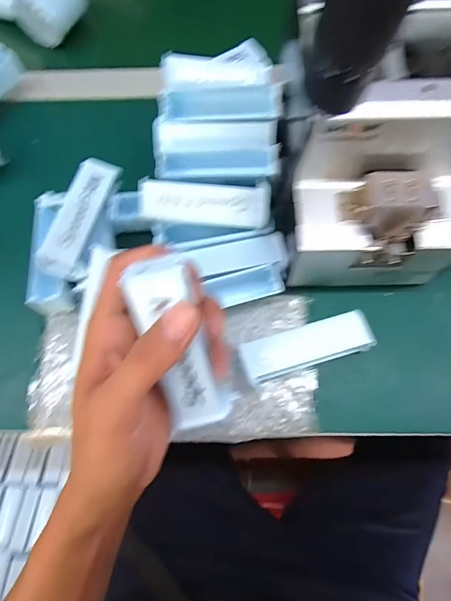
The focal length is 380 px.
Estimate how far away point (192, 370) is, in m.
0.201
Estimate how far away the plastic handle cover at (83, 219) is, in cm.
31.3
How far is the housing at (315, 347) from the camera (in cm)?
30.5
